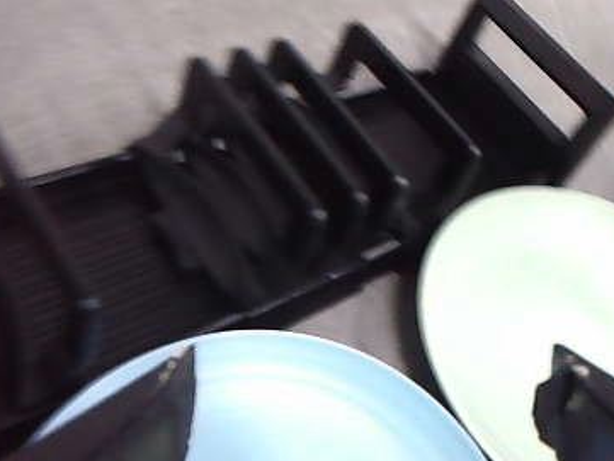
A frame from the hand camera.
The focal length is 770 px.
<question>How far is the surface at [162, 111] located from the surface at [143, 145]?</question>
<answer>Roughly 57 millimetres in a straight line.</answer>
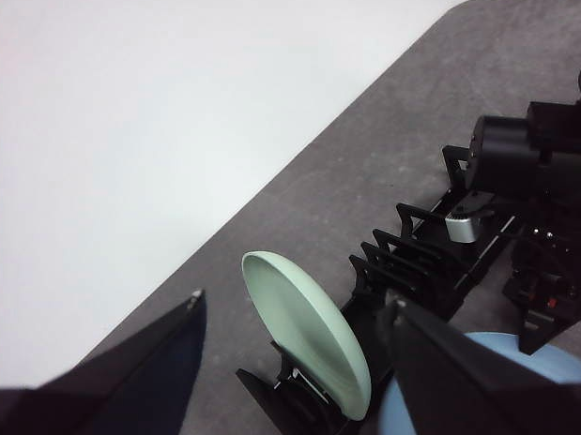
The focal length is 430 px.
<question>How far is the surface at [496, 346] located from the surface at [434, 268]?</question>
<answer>Roughly 97 millimetres in a straight line.</answer>
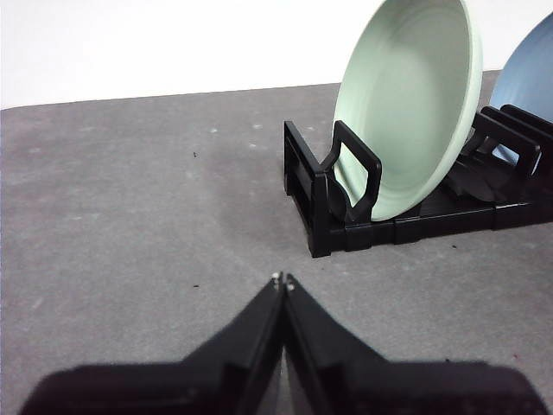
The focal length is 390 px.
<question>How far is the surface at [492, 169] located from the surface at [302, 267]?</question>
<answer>Roughly 219 millimetres in a straight line.</answer>
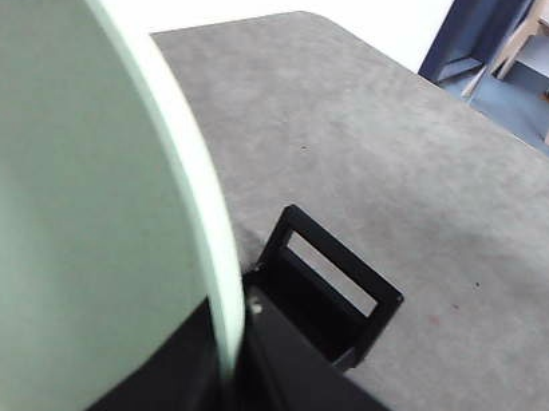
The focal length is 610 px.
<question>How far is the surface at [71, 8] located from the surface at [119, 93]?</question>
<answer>Roughly 21 millimetres in a straight line.</answer>
